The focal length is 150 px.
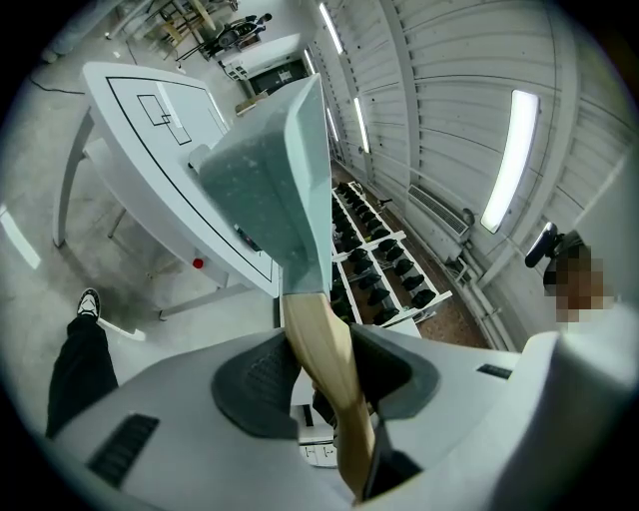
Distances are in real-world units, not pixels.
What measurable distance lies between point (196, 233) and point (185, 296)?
2.980 ft

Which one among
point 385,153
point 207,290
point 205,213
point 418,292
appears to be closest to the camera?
point 205,213

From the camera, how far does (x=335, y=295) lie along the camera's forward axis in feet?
5.409

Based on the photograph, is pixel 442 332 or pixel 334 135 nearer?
pixel 442 332

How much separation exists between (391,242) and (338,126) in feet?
15.937

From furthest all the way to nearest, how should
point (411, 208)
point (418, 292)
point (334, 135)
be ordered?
point (334, 135)
point (411, 208)
point (418, 292)

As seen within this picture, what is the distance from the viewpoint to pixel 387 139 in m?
2.635

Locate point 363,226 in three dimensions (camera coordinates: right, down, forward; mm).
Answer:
(685, -448, 2354)

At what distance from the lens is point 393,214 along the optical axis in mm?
3099

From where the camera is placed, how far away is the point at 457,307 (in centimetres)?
164.0

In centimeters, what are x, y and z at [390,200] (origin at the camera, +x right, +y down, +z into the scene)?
(137.0, -106.2, 272.9)

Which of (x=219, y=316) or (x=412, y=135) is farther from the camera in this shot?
(x=412, y=135)

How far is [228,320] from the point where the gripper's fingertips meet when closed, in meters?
1.369

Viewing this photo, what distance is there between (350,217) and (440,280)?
5.953 ft

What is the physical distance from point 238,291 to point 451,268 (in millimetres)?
2692

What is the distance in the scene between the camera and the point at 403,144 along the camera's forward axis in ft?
7.394

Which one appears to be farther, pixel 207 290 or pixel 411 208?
pixel 411 208

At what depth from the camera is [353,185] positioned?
3279mm

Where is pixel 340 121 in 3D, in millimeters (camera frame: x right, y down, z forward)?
(666, -4513, 4127)

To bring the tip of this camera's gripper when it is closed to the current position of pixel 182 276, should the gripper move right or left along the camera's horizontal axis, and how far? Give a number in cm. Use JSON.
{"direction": "left", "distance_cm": 98.2}

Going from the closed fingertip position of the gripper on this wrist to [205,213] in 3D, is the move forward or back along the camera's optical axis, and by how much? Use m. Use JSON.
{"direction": "forward", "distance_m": 0.198}

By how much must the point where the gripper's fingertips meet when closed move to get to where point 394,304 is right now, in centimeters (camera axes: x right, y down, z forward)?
(73.8, 46.7, 129.1)

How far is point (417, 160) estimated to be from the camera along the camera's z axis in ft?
6.737

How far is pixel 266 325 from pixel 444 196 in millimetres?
3115

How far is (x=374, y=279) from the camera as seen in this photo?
1.617 metres

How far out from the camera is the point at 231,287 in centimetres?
53.1

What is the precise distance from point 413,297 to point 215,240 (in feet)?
5.495
